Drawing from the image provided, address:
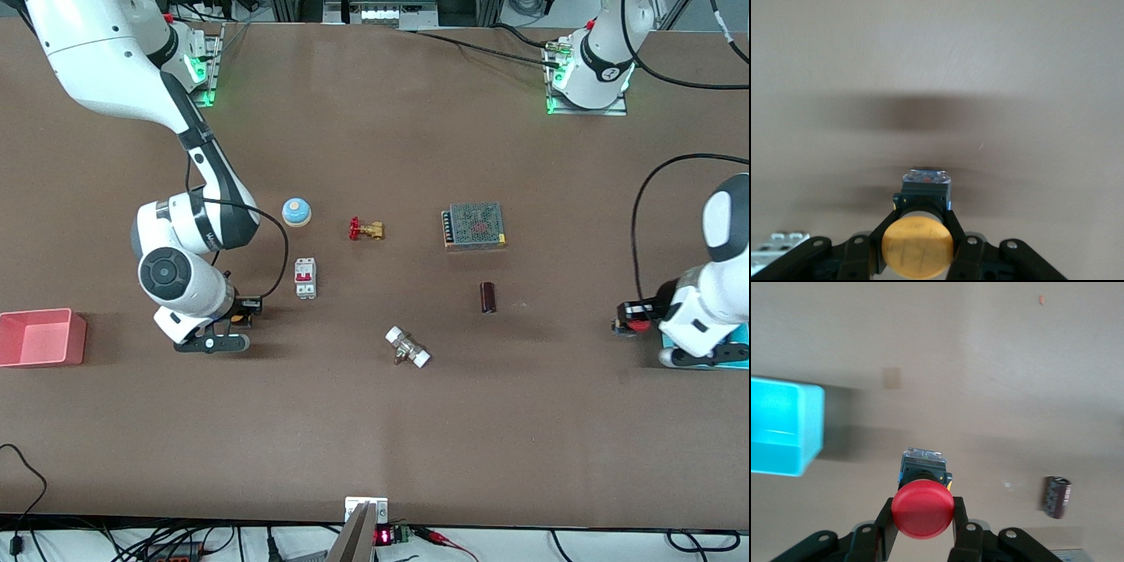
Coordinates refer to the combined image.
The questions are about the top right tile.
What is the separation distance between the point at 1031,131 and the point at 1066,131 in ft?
0.099

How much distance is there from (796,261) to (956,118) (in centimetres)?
14.1

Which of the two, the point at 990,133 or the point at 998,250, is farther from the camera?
the point at 990,133

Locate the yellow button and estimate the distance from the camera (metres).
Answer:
(918,246), 0.110 metres

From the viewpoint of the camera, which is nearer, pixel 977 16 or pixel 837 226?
pixel 977 16

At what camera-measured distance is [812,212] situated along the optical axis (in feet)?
0.686

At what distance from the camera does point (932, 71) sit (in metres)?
0.183

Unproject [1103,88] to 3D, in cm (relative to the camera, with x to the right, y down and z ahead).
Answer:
(13.7, -4.3, 18.6)

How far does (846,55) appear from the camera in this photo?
179 millimetres

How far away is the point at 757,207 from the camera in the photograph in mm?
207

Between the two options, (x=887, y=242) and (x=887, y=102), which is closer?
(x=887, y=242)

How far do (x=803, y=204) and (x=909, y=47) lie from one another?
0.558 feet

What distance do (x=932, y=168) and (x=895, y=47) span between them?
0.346 feet

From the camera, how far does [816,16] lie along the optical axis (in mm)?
173

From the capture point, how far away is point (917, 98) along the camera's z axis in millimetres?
187

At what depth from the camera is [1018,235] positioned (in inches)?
8.51

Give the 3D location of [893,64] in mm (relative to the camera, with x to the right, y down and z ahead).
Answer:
(-37, -62, 181)

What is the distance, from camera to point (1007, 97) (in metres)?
0.188
